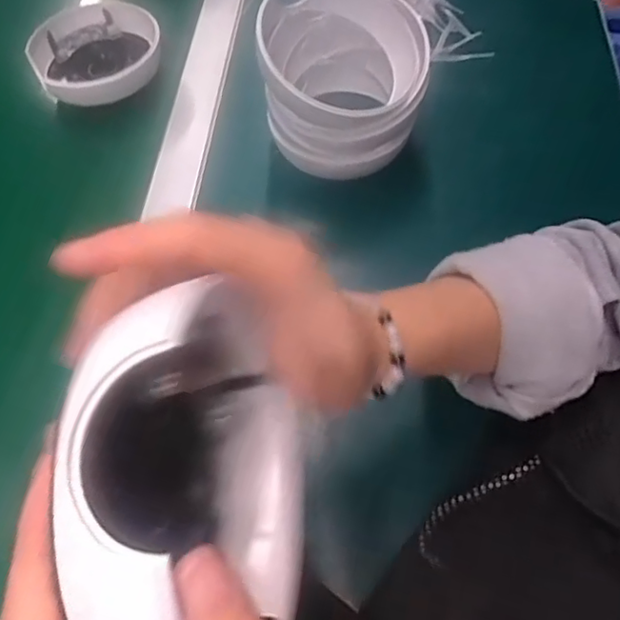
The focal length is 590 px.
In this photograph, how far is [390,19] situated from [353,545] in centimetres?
36.8

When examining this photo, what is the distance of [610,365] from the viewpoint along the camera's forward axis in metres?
0.328

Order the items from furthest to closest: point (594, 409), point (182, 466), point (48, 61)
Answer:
point (48, 61), point (594, 409), point (182, 466)

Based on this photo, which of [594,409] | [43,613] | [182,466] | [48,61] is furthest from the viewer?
[48,61]

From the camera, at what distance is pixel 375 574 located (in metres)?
0.366

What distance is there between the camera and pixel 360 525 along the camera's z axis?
37.9cm

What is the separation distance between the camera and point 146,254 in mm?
174

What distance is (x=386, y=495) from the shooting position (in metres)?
0.384

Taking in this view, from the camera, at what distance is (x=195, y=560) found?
125 millimetres

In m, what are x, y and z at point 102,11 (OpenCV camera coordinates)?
(-0.194, -0.278, 0.534)

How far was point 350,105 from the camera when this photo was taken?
528mm

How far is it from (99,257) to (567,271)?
24.2 cm

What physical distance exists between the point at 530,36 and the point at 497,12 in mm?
41

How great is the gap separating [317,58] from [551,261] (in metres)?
0.284

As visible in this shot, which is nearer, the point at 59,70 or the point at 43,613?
the point at 43,613

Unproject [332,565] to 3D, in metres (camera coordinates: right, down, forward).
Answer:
(0.013, 0.156, 0.369)

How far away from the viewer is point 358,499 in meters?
0.384

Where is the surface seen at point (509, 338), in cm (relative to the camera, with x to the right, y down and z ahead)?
(9.5, 1.4, 28.9)

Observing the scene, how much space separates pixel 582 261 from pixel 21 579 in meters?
0.293

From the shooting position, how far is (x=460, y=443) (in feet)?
1.256

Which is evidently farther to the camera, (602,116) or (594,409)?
(602,116)

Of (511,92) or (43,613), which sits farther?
(511,92)

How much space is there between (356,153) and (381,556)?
0.281 metres
